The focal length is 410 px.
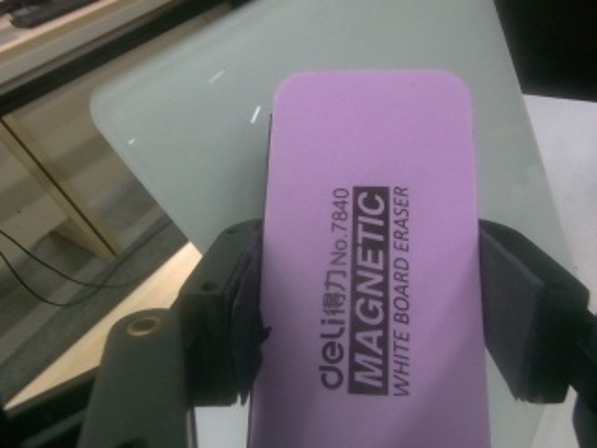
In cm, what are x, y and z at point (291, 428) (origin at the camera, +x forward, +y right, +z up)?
(7.4, -0.1, -3.7)

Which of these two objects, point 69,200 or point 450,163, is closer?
point 450,163

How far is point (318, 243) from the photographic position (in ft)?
0.266

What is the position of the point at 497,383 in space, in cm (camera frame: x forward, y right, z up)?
(22.0, 11.2, -9.0)

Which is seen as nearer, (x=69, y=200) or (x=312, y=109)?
(x=312, y=109)

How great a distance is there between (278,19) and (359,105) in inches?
2.86

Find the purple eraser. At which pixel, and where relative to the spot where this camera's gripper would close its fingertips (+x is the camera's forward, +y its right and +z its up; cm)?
(364,271), offset (-3.4, -0.5, -0.2)

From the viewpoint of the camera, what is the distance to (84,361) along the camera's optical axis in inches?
16.39

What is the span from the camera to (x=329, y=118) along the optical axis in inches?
3.44

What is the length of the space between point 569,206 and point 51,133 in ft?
4.450

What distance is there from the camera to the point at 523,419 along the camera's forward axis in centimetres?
24.7

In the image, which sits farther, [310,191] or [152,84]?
[152,84]

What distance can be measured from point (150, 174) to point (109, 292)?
150.3cm

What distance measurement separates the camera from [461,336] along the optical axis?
2.96 inches

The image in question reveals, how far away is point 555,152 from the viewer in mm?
444

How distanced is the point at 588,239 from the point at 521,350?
365 millimetres

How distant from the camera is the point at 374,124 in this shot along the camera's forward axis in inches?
3.38

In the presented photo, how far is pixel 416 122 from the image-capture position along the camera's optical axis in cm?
8.5
